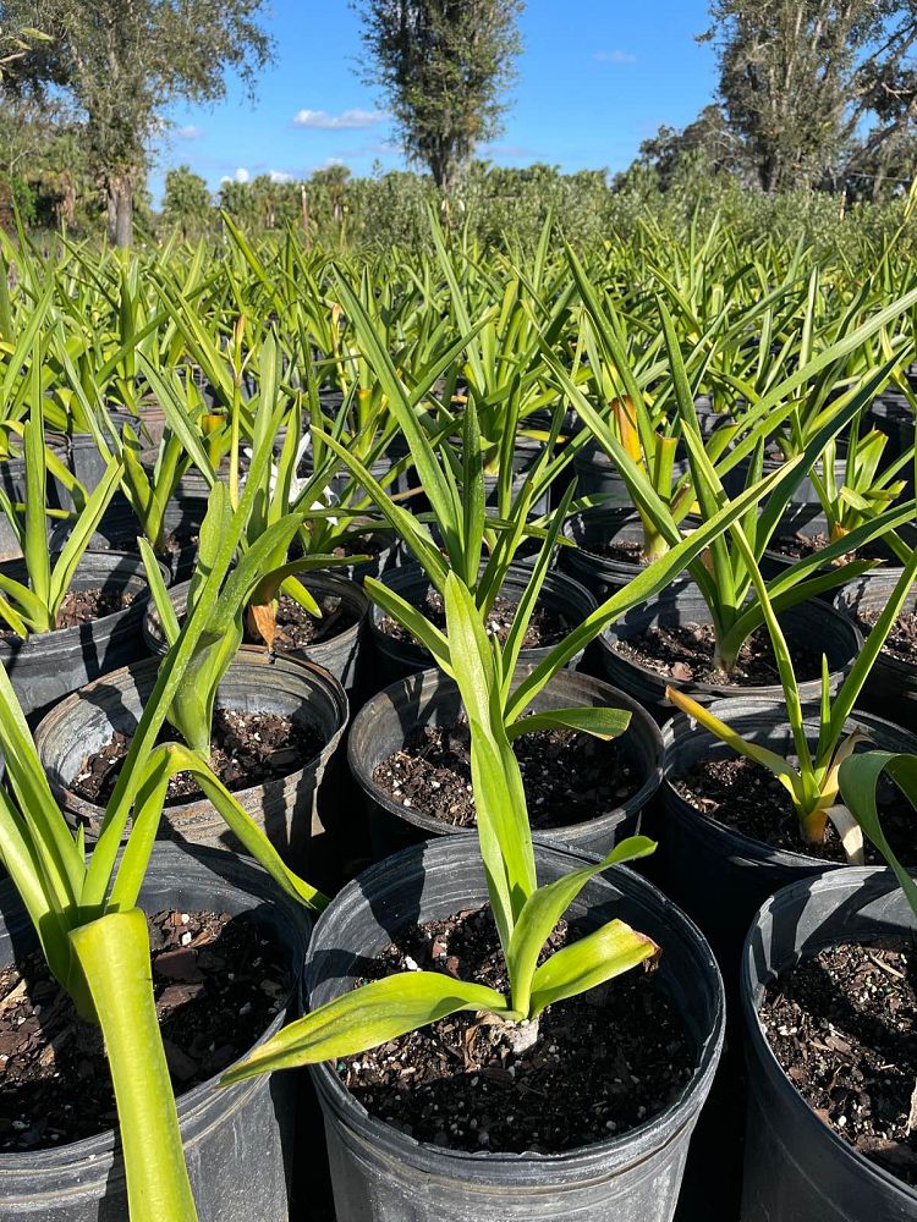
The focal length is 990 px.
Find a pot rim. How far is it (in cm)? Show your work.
Position in the image: (534, 1163)
Edges: (307, 973), (710, 1079)
Apparent size = √((710 − 307)² + (1079 − 973)²) = 417 px
True size ≈ 24.8 cm
Distance from the camera = focal length × true size / apparent size = 990 × 24.8 / 417 = 58.9 cm
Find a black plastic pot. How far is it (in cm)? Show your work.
Position in the image: (448, 710)
Edges: (347, 749), (660, 761)
Apparent size = √((660 − 347)² + (761 − 749)²) = 313 px
True size ≈ 31.9 cm
Distance from the camera = focal length × true size / apparent size = 990 × 31.9 / 313 = 100.9 cm
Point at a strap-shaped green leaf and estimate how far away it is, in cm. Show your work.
Position in the image: (489, 764)
Edges: (452, 573), (508, 943)
Apparent size = √((508 − 452)² + (943 − 573)²) = 374 px
True size ≈ 24.7 cm
Distance from the camera = focal length × true size / apparent size = 990 × 24.7 / 374 = 65.4 cm
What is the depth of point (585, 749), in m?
1.033
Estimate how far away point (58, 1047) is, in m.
0.708
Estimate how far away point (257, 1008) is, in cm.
74.1
